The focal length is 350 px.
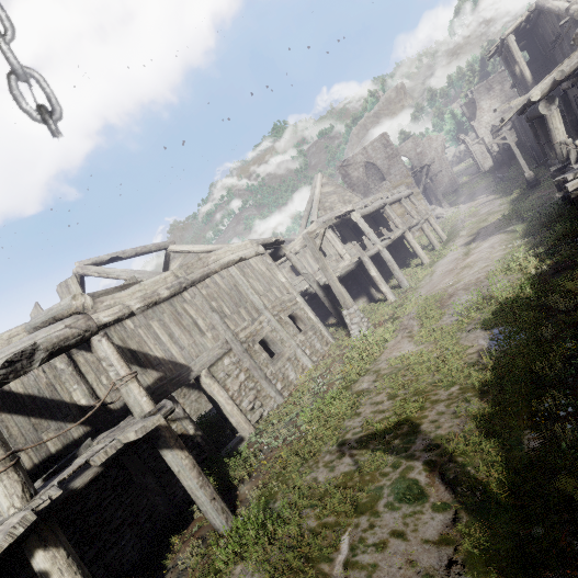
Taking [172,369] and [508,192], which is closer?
[172,369]

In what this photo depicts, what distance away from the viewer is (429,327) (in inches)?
408

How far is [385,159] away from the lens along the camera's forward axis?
125 feet

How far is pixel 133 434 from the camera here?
5402mm

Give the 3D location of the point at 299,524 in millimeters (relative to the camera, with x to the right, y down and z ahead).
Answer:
(162, 3632, 5191)

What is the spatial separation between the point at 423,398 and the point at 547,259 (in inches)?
290

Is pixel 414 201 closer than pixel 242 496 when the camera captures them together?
No

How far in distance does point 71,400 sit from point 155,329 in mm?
2998

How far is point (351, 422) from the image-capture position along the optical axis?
745 cm

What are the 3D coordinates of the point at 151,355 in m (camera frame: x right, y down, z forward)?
(-3.85, 1.89, 9.53)

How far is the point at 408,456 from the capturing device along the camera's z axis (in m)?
5.42

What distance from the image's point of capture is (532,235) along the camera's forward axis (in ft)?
49.9

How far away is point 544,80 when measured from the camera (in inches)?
543

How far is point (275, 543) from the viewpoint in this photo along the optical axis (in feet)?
16.0

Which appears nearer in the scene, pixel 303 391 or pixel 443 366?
pixel 443 366

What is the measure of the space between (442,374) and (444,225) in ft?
105

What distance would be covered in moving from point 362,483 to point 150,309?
7644 millimetres

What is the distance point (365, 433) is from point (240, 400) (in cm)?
506

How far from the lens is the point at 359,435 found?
6792 mm

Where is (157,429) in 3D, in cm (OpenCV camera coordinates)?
(-251, 268, 639)

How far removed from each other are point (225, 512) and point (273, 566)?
2111 millimetres

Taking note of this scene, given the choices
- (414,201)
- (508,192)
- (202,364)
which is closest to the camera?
(202,364)

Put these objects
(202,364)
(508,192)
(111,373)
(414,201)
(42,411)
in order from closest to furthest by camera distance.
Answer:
(111,373), (42,411), (202,364), (414,201), (508,192)
